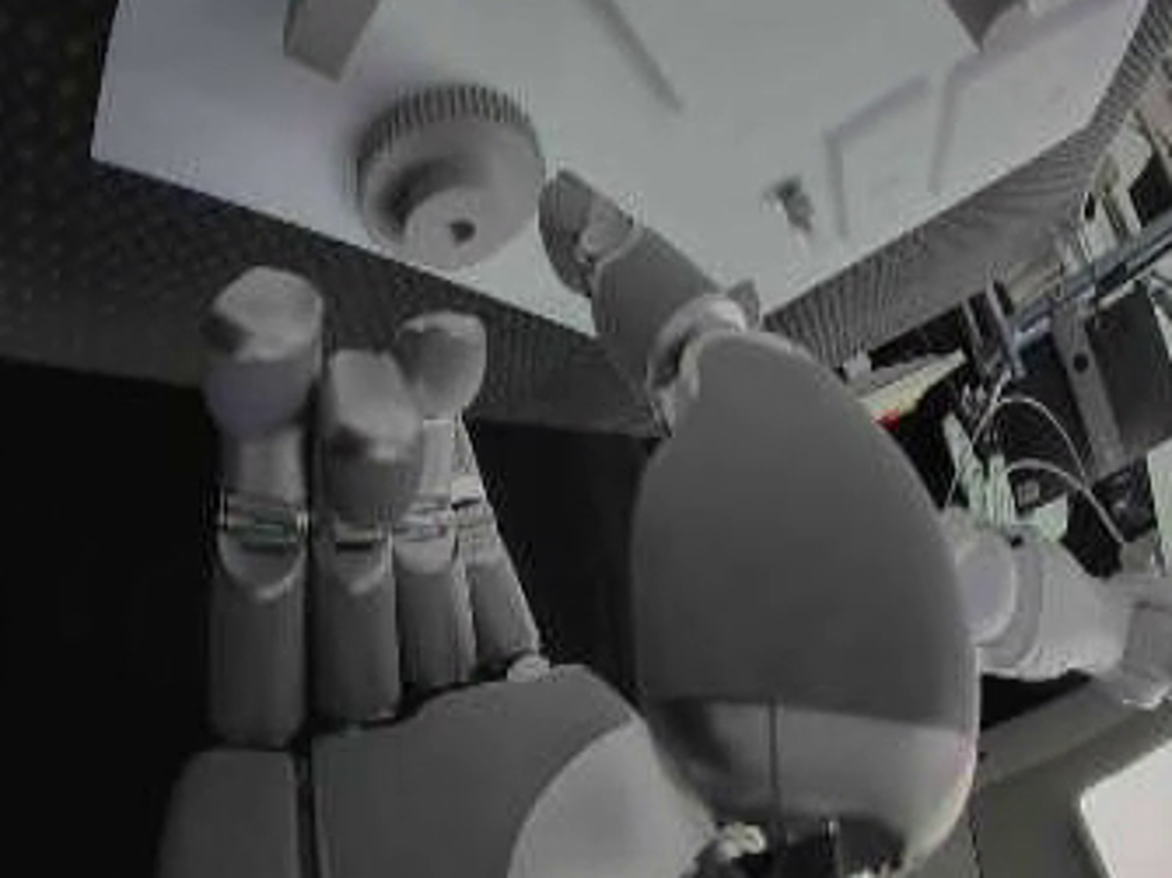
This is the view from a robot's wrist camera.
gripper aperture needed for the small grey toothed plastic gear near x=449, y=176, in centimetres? 5.4cm.
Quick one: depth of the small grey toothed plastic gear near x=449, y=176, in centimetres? 12.4cm.
